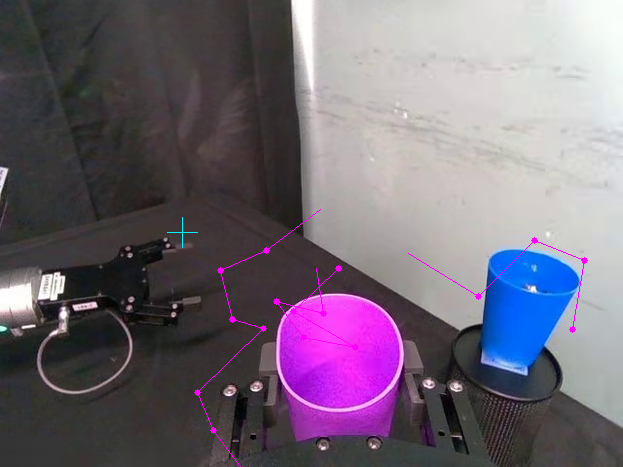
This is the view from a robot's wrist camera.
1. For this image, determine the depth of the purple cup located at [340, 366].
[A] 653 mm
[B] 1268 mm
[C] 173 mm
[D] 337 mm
C
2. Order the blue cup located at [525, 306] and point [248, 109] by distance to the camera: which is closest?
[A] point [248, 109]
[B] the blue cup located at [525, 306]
B
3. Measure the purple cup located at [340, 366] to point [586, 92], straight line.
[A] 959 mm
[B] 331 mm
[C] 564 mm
C
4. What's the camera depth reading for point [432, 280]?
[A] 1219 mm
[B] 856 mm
B
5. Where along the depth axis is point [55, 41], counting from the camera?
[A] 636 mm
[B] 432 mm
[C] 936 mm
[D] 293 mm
A
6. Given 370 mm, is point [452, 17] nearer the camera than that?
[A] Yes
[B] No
B
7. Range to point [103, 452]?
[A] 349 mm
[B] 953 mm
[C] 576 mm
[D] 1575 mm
A
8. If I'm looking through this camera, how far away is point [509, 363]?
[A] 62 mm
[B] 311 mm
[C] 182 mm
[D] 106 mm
B
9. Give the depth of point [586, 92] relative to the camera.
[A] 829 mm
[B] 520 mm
B
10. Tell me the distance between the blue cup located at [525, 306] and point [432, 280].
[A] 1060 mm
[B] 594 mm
B
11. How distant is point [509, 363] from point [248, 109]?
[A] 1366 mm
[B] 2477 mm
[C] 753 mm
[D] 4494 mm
C
